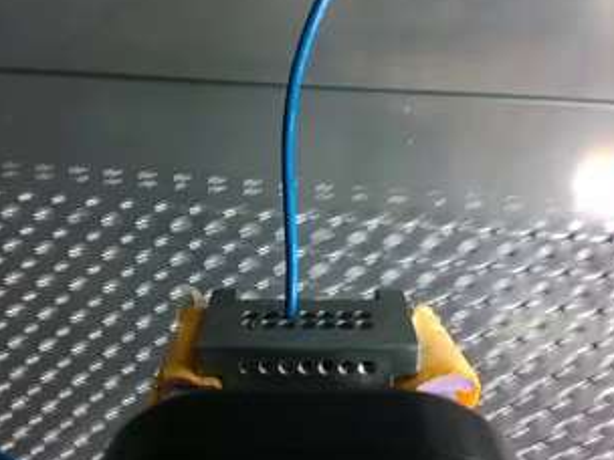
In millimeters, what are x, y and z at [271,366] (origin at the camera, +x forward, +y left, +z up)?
(108, 6, -24)

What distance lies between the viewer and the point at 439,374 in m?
0.11

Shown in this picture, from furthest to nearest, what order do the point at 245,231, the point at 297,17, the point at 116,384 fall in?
the point at 116,384 → the point at 245,231 → the point at 297,17

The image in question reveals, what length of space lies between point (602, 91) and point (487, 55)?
0.06m

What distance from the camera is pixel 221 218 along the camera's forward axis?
340 millimetres

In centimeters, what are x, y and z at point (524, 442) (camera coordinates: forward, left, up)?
(34.6, -12.3, -12.1)

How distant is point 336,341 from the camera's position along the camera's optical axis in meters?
0.11

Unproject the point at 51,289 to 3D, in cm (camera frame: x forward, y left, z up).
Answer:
(35.7, 15.1, -3.5)

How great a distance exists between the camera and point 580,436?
0.34 meters

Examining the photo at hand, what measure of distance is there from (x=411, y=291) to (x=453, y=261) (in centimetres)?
2.8

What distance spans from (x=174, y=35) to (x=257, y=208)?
0.10m

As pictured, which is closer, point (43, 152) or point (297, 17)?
point (297, 17)

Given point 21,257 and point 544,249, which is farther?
point 21,257

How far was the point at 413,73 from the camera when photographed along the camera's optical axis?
318 millimetres

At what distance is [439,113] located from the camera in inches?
12.58

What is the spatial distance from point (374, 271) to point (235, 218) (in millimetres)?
83

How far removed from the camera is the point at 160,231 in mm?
345

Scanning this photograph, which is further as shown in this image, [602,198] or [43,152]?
[43,152]

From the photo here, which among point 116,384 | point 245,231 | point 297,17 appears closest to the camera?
point 297,17

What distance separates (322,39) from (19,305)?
0.23 metres

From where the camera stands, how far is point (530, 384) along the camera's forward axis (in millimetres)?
339

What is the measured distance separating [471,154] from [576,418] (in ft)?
0.52

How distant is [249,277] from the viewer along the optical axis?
0.34 meters
